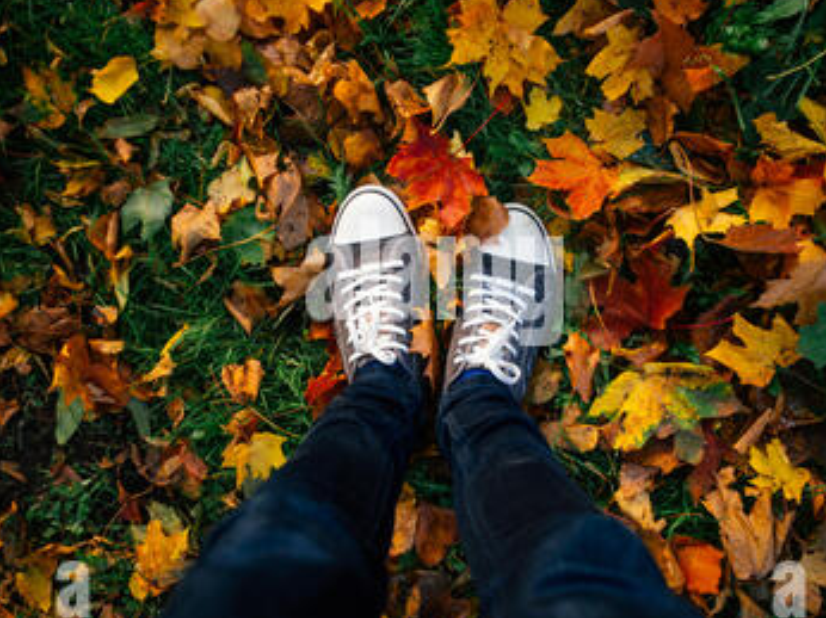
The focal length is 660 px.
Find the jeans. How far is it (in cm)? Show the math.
Location: (349, 535)
Edges: (216, 530), (645, 549)
Span in pixels = √((645 - 216)² + (549 - 530)²) = 429 px
True span ≈ 31.1 cm
Distance from the camera = focal length × true span / span in pixels = 660 × 31.1 / 429 = 47.8 cm
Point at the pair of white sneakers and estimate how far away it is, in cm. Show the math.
Location: (404, 282)
Edges: (333, 266), (552, 316)
Span in pixels = √((552 - 333)² + (316 - 266)²) = 225 px
True span ≈ 25.5 cm
Distance from the camera = focal length × true span / span in pixels = 660 × 25.5 / 225 = 74.8 cm
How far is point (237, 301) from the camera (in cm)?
74.4
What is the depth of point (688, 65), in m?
0.661
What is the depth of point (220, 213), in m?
0.729
